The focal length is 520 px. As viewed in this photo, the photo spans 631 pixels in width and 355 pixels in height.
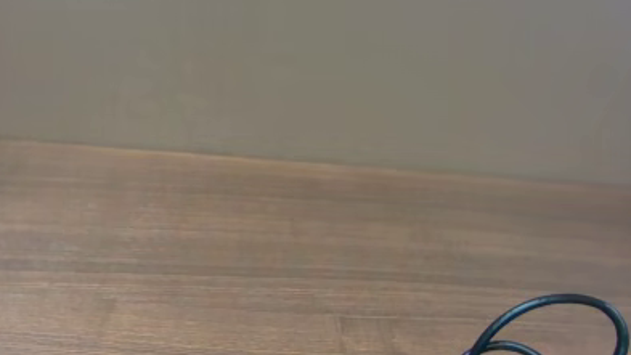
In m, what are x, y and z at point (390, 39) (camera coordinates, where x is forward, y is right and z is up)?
(0.585, 0.078, 0.146)

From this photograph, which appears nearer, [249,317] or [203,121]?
[249,317]

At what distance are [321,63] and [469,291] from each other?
0.290 meters

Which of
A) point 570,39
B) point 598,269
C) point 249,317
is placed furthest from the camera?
point 570,39

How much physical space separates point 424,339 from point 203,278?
0.553ft

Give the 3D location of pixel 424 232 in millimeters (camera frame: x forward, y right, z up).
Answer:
(513, 102, -53)

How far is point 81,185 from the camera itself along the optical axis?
1.626 feet

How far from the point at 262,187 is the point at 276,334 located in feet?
0.731

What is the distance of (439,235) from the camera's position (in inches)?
20.22

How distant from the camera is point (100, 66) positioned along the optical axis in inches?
22.03

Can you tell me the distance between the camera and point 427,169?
65.5 cm

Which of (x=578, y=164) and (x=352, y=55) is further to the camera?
(x=578, y=164)

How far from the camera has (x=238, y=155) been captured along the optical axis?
0.618 metres

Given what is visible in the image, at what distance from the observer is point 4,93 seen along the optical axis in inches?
21.92

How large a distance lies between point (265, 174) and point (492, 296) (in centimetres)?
26.3

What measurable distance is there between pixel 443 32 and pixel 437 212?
192mm

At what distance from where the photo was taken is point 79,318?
13.05 inches

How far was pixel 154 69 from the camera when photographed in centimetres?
56.8

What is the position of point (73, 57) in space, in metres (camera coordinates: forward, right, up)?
(0.551, -0.266, 0.133)

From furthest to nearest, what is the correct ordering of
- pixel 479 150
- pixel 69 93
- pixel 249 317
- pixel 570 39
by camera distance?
pixel 479 150 → pixel 570 39 → pixel 69 93 → pixel 249 317

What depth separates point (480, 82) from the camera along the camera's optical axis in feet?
2.021

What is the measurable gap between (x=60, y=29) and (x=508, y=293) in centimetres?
50.7

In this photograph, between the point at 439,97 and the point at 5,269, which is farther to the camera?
the point at 439,97
